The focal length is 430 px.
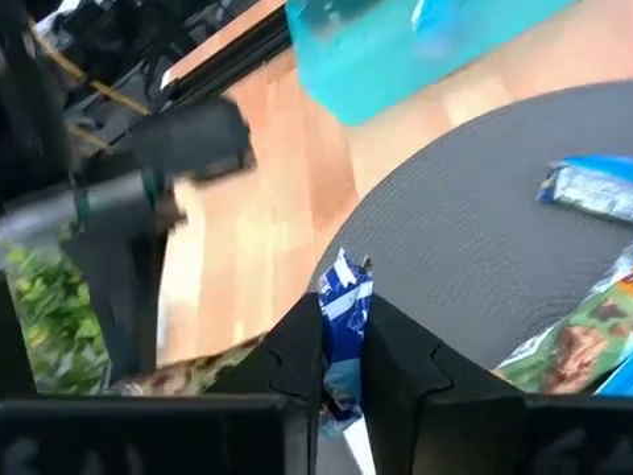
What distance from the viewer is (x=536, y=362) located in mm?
232

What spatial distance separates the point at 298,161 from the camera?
0.452 meters

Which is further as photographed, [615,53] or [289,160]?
[289,160]

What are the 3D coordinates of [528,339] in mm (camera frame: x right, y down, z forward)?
(125, 60, 257)

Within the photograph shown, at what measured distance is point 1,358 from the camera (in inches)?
5.86

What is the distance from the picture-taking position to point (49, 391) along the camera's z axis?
0.315m

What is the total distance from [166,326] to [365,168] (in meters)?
0.260

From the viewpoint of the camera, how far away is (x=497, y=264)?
0.947 ft

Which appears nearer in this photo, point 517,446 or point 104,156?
point 517,446

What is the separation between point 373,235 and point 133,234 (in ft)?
0.782

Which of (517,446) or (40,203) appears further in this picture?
(40,203)

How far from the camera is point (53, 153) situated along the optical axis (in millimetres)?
133

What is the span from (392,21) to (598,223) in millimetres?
322

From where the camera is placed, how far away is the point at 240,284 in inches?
16.14

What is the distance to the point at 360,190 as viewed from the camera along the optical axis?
1.263 feet

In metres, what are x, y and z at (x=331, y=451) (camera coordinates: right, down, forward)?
(0.010, 0.144, 0.286)

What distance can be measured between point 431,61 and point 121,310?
0.341 metres
